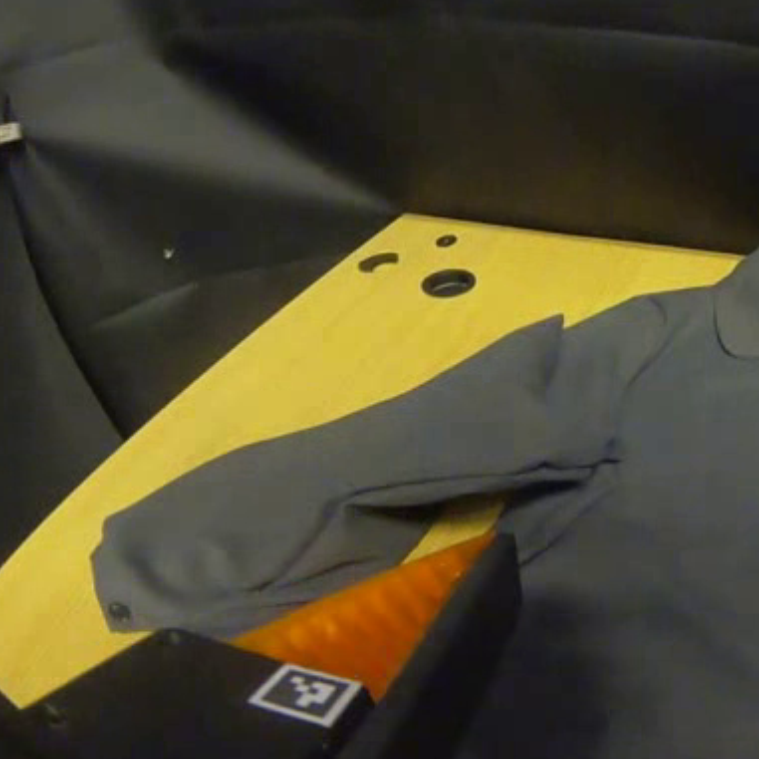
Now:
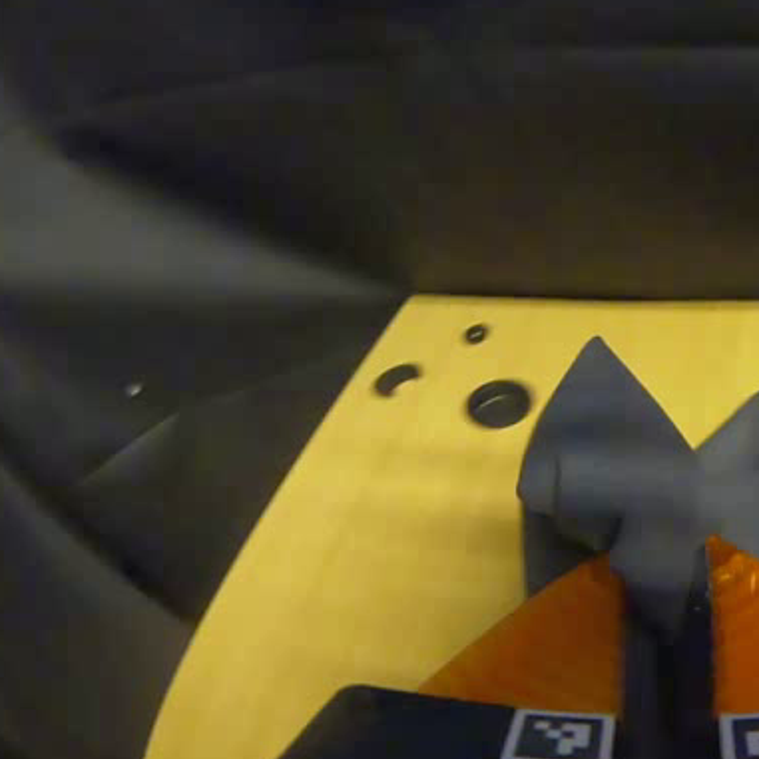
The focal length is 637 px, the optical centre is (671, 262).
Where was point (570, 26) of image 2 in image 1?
[532, 12]
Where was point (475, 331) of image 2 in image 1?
[446, 239]
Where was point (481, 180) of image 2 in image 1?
[465, 116]
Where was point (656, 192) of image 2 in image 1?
[582, 136]
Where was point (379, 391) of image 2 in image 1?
[359, 269]
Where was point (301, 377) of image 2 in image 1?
[308, 264]
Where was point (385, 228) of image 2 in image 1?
[393, 155]
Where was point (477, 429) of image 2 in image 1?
[423, 298]
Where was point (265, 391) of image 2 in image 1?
[274, 274]
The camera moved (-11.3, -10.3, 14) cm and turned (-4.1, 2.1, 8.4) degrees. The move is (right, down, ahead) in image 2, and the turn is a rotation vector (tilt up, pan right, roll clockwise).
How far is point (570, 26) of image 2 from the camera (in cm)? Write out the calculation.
Same point in image 1: (532, 12)
Lens distortion: too large to triangulate
Estimated depth ≈ 31.6 cm
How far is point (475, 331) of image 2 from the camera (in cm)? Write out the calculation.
Same point in image 1: (446, 239)
Lens distortion: too large to triangulate
Estimated depth ≈ 52.7 cm
